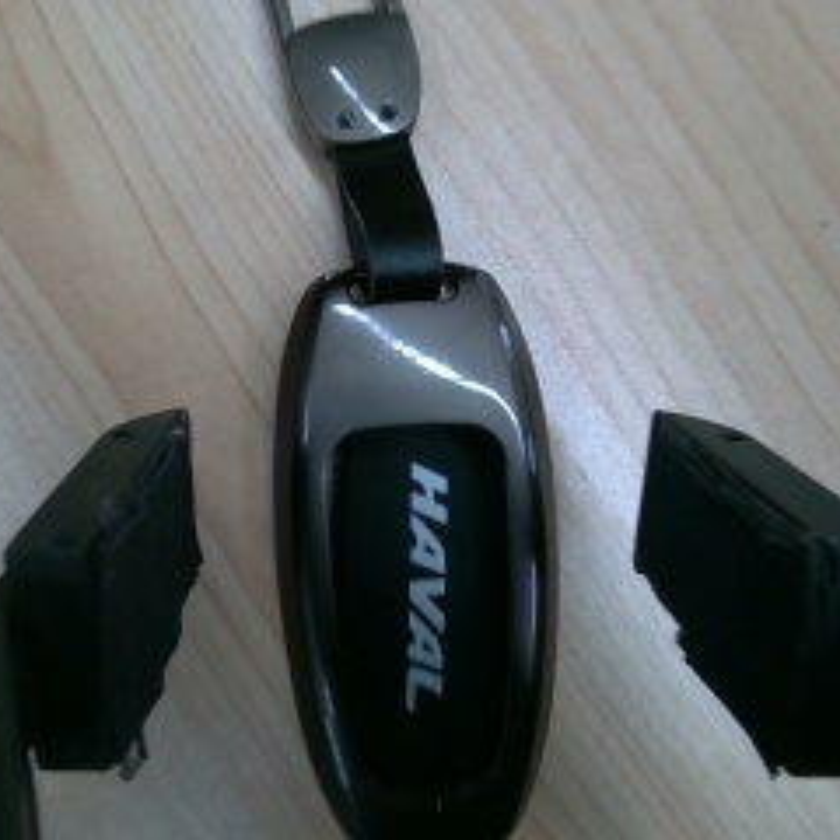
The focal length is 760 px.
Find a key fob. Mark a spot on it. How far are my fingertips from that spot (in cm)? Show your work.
Where the fingertips would meet: at (412, 463), depth ≈ 11.2 cm
Key fob: at (418, 568), depth ≈ 10.9 cm
Forward = object depth - fingertip depth = 10.9 - 11.2 = -0.3 cm
Right of the fingertips ≈ 0.1 cm
Down from the fingertips ≈ 1.5 cm
Distance = sqrt(forward^2 + right^2 + down^2) = sqrt((-0.3)^2 + 0.1^2 + 1.5^2) = 1.5 cm
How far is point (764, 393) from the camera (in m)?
0.128
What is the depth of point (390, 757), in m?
0.109
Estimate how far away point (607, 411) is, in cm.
12.8
